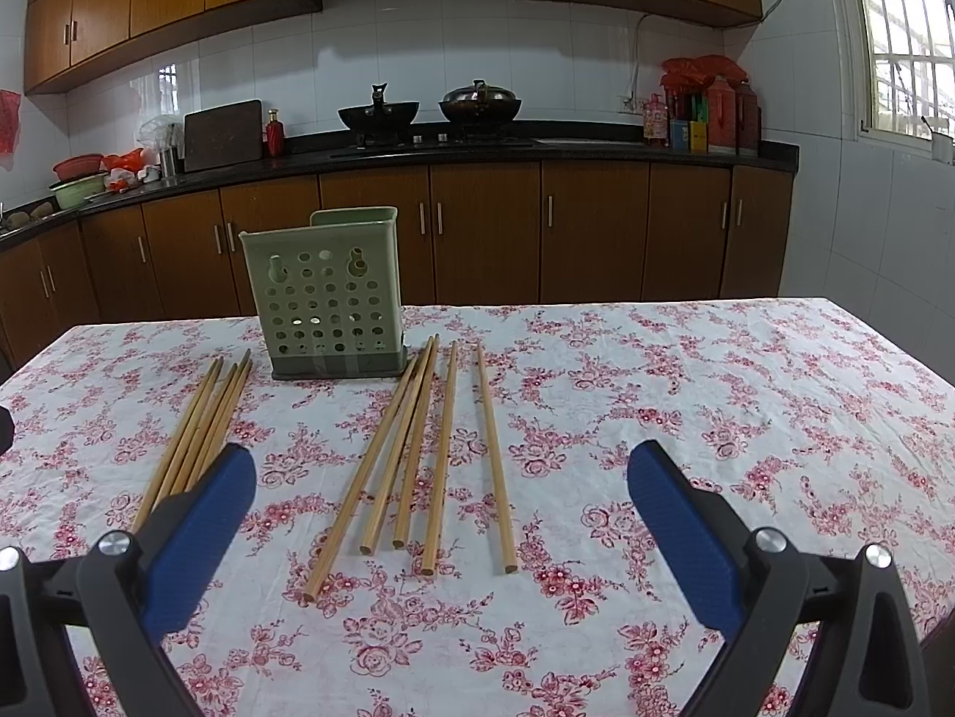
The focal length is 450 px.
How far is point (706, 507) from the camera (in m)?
0.076
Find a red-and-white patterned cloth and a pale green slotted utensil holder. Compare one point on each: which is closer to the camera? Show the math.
Red-and-white patterned cloth: at (545, 677), depth ≈ 15.4 cm
Pale green slotted utensil holder: at (324, 283), depth ≈ 36.8 cm
Comparison: 15.4 < 36.8
Answer: red-and-white patterned cloth
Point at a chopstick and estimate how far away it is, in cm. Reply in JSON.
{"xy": [491, 428], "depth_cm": 32.9}
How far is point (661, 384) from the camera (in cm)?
37.2
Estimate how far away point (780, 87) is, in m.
1.364
